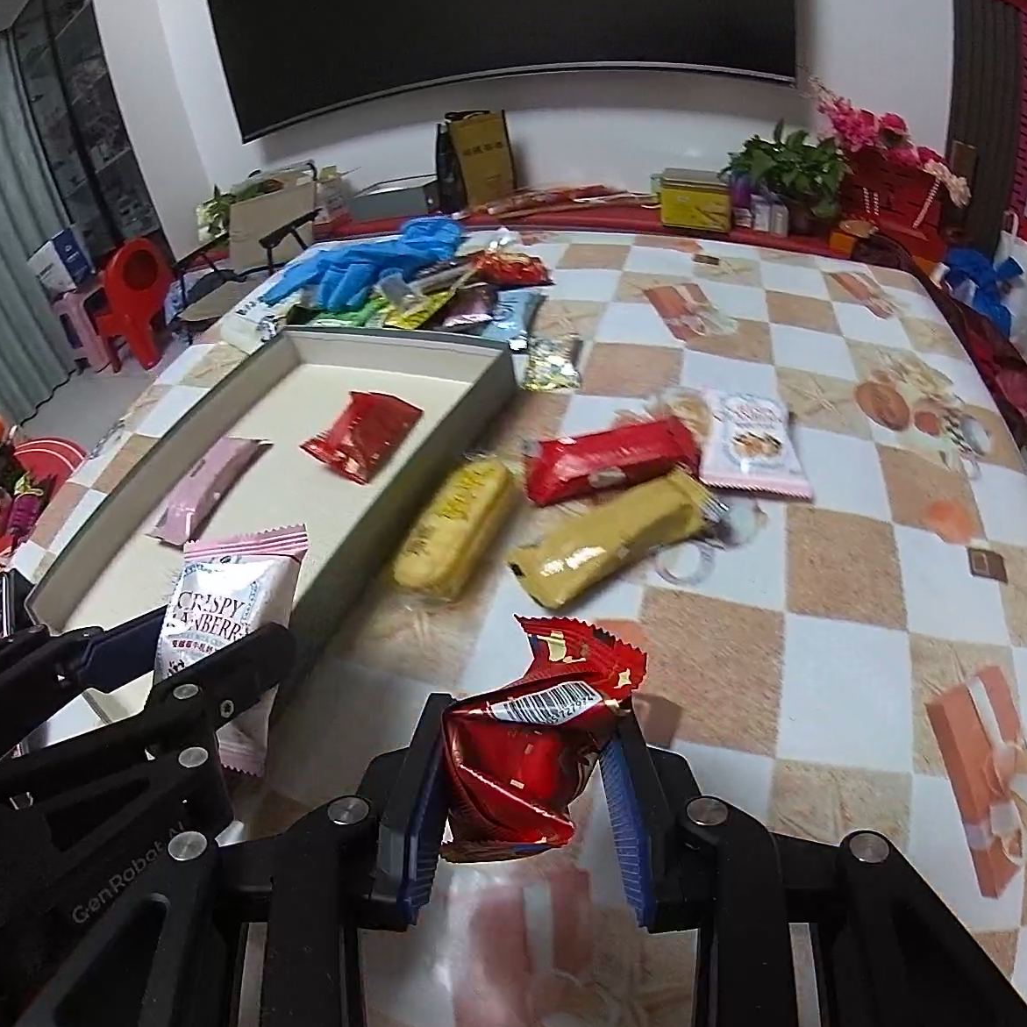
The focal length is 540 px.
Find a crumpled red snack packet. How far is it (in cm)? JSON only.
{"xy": [531, 751], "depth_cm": 9.6}
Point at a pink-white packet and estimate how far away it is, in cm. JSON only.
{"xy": [751, 444], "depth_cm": 25.2}
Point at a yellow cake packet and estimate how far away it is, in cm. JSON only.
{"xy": [452, 527], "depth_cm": 23.5}
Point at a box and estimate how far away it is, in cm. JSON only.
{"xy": [400, 488], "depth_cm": 24.1}
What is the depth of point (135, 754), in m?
0.091
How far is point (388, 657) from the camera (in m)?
0.224
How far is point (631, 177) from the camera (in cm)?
126.6
